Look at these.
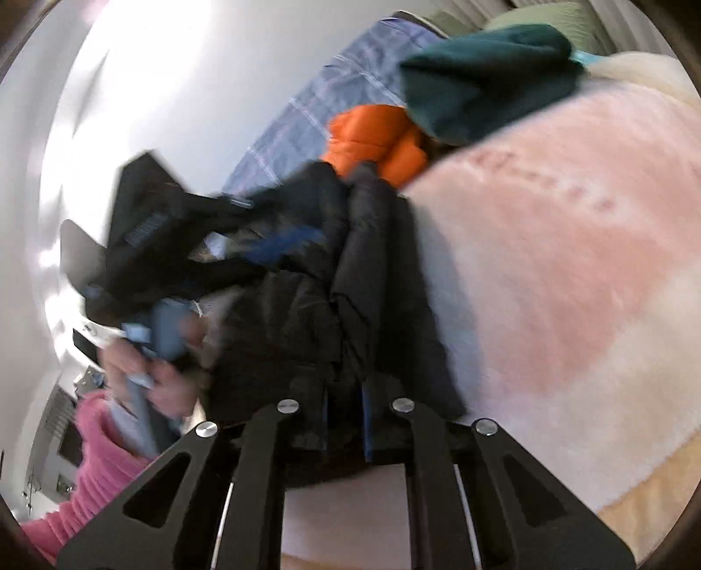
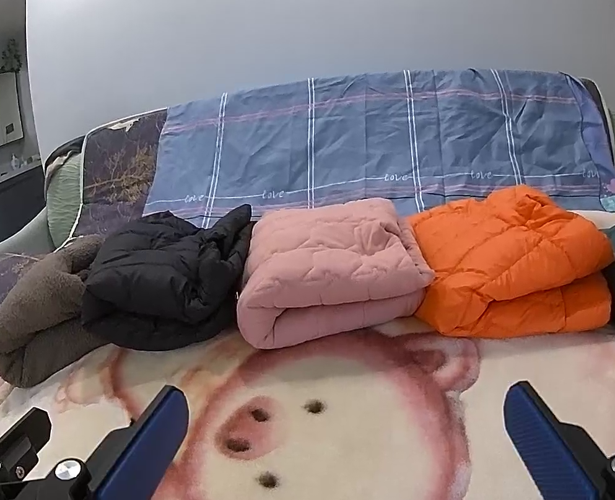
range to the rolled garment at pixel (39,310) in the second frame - 0.441 meters
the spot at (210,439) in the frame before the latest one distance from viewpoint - 0.060 meters
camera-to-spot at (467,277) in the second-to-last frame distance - 0.164 meters
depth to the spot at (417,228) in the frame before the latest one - 0.244 meters
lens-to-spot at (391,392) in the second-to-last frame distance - 0.087 meters
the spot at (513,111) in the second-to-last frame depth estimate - 0.198 meters
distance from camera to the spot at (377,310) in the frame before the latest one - 0.145 meters
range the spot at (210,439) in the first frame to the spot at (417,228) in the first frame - 0.232 meters
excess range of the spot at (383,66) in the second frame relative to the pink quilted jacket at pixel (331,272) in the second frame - 0.833 meters
